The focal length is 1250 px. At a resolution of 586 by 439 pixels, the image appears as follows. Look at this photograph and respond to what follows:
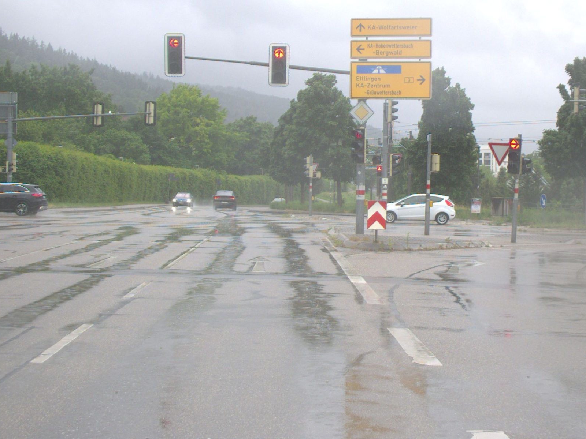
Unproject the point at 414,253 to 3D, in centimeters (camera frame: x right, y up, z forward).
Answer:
(302, -84, 3108)

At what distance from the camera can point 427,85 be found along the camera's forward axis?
130 ft

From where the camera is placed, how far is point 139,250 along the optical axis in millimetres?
28615

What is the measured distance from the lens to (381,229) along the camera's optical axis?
33.0 m

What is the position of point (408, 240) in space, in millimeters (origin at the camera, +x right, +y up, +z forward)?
(3013, -551, 32831)

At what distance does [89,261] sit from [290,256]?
16.9 m

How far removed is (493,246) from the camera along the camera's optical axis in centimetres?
3630

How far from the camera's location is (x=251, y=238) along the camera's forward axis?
4023cm

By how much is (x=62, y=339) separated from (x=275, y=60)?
28.3m

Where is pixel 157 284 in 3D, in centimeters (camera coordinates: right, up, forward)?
(-205, -99, 1905)

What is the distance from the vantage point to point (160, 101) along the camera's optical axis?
6949cm

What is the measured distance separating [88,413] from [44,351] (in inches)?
129

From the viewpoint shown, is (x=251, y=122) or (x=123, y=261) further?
(x=251, y=122)

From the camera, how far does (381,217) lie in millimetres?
32921

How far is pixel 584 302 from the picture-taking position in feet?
61.2

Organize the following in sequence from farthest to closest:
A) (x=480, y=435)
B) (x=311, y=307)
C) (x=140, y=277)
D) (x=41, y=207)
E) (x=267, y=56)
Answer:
(x=41, y=207) > (x=267, y=56) > (x=311, y=307) > (x=140, y=277) > (x=480, y=435)

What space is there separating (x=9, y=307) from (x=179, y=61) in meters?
25.5

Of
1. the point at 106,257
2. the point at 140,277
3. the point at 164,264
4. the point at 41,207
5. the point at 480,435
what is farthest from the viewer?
the point at 41,207

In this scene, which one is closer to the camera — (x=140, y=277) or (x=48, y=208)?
(x=140, y=277)

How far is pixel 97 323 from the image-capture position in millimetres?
14046

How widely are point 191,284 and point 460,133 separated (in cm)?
6035

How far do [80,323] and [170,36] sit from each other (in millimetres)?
27256

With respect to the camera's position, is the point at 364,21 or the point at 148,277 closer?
the point at 148,277
